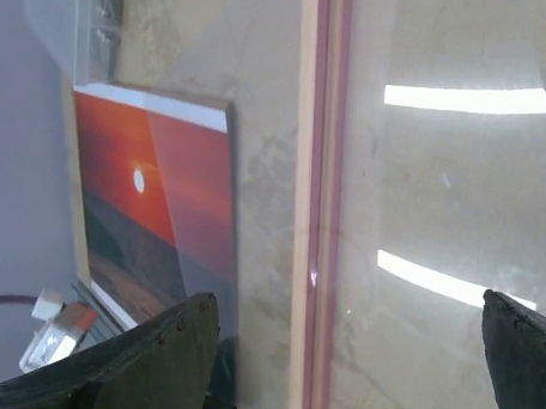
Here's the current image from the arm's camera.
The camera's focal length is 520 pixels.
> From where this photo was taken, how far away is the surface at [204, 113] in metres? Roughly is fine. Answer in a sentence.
That's 0.44 m.
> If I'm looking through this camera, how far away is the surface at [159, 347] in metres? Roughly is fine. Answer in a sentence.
The camera is 0.11 m from the surface at [159, 347].
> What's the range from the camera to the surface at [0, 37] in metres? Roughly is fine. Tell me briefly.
0.75 m or so.
